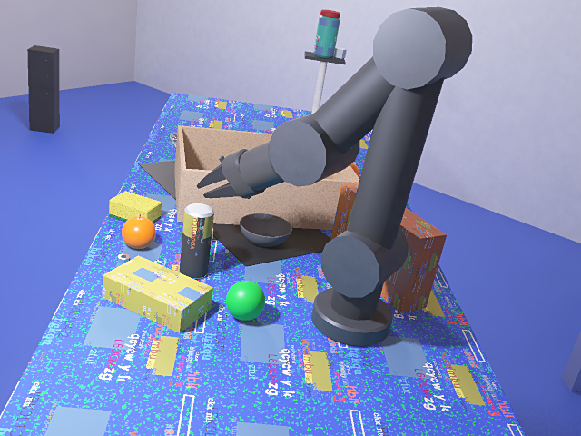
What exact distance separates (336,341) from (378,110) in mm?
391

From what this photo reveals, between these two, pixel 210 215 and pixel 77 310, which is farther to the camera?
pixel 210 215

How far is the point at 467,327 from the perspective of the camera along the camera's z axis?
45.70 inches

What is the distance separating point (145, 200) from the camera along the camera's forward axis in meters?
1.351

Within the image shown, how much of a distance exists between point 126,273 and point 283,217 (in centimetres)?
44.2

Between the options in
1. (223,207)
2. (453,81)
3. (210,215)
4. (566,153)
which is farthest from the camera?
(453,81)

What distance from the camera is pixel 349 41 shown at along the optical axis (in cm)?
445.9

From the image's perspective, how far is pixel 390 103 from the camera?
91.4 centimetres

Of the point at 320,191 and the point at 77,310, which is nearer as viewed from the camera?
the point at 77,310

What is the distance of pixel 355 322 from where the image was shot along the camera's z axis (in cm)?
105.8

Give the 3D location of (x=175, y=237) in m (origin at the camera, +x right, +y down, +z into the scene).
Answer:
(-0.238, 0.040, 1.306)

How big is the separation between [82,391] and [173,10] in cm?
492.6

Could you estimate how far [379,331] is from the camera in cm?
105.3

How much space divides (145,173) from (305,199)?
44.3 centimetres

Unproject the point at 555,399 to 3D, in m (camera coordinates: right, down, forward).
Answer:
(1.035, 0.708, 2.468)

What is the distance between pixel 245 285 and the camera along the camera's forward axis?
105.0 centimetres

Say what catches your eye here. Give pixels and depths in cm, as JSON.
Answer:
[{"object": "box", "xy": [157, 293], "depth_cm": 102.8}, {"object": "ball", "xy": [245, 300], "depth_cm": 103.7}]

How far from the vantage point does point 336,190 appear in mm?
1405
